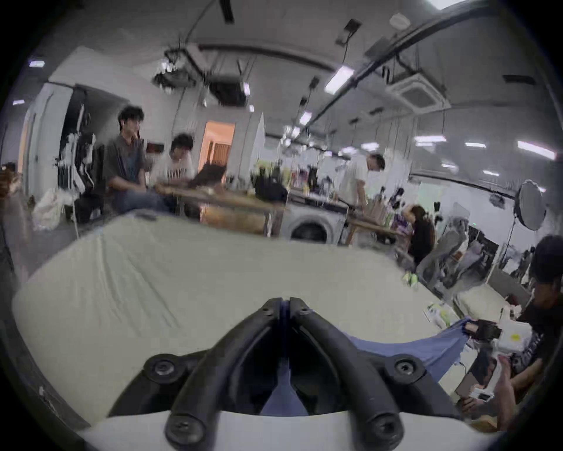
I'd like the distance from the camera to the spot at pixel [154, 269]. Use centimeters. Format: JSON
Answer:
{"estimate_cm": 47.9}
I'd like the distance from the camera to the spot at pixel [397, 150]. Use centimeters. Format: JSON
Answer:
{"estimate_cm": 525.9}
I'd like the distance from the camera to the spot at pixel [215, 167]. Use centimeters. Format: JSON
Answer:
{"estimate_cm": 129.9}
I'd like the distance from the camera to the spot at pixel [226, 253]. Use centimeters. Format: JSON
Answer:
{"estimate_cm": 75.7}
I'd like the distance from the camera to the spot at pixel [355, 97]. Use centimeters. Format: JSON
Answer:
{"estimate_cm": 534.0}
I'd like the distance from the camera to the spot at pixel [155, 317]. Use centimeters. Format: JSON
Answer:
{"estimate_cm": 31.4}
